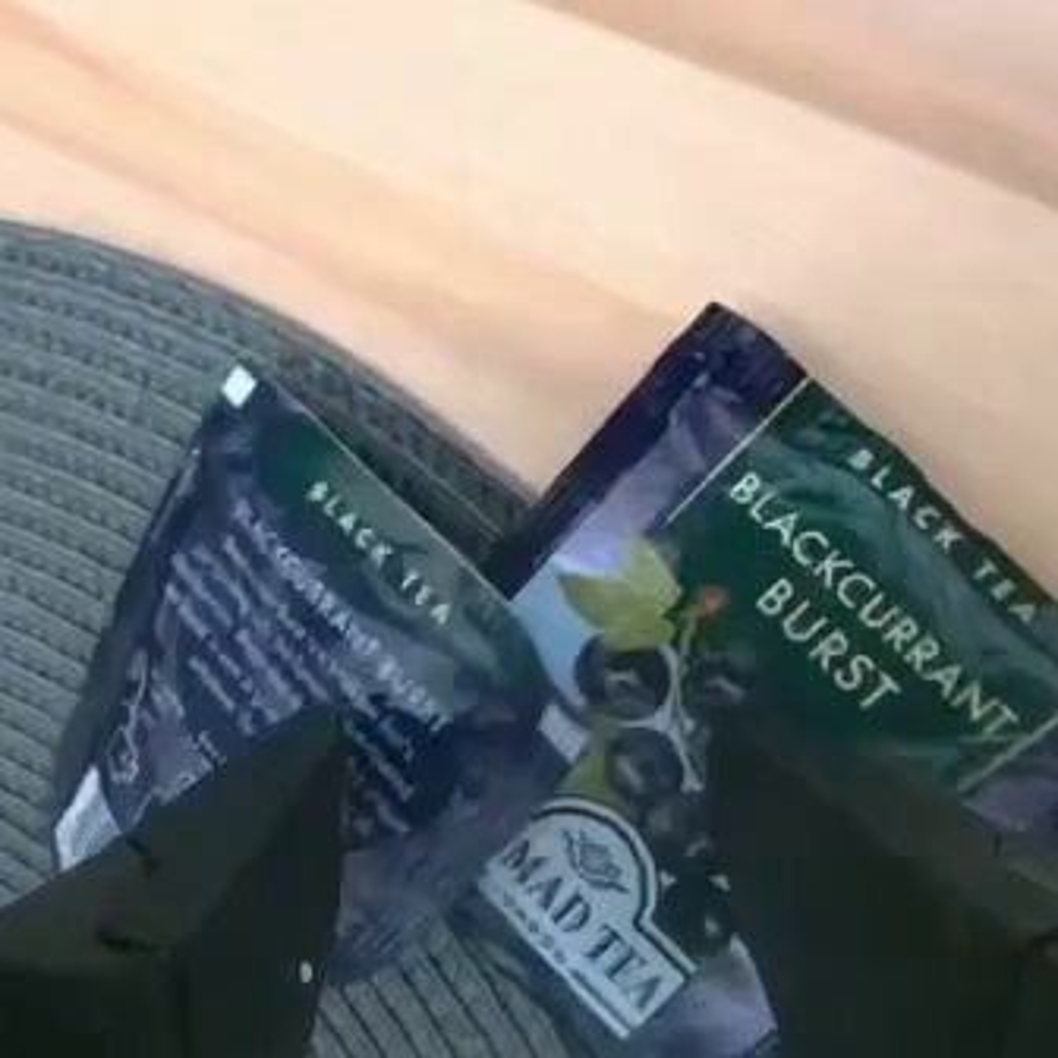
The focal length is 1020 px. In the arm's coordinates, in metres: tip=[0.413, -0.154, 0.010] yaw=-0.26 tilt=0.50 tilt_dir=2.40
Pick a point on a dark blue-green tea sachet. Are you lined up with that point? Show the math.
Dark blue-green tea sachet: at (750, 568)
Spot straight below the gripper: (543, 745)
Gap right in the picture ≈ 0.020 m
Gap up in the picture ≈ 0.020 m
Picture right, in the arm's axes = (cos(yaw), sin(yaw)) = (cos(-0.26), sin(-0.26)) = (0.966, -0.257)
Picture up, in the arm's axes = (-sin(yaw), cos(yaw)) = (0.257, 0.966)
Move = gap right * picture right + gap up * picture up = 0.020 * (0.966, -0.257) + 0.020 * (0.257, 0.966) = (0.024, 0.014) m
New position = tip + move = (0.413, -0.154) + (0.024, 0.014) = (0.437, -0.140) m
Distance to move = sqrt(0.024^2 + 0.014^2) = 0.028 m
Lined up (within 0.02 m)? 0.028 >= 0.02, so no
